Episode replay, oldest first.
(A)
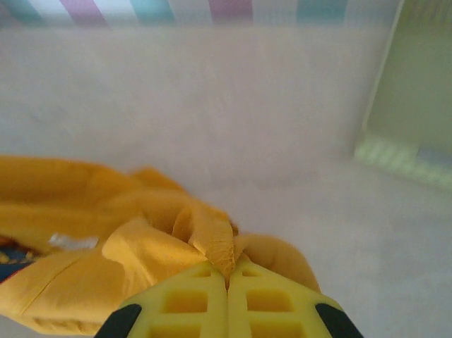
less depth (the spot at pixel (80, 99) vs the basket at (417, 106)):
basket at (417, 106)
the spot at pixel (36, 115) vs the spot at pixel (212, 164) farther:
spot at pixel (36, 115)
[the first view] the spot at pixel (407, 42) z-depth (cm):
46
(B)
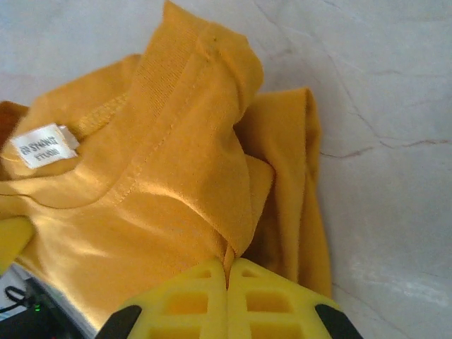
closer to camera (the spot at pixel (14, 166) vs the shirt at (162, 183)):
shirt at (162, 183)
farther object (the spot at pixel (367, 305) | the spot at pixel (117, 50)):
spot at pixel (117, 50)
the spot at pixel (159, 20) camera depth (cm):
18
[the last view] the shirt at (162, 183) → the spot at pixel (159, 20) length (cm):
13
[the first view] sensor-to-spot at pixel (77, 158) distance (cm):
48
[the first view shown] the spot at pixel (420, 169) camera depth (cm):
35
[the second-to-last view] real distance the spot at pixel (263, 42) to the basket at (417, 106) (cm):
28
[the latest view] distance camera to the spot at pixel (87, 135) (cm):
12
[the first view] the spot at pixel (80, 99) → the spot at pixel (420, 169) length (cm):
58
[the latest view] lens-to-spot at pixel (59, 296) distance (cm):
39
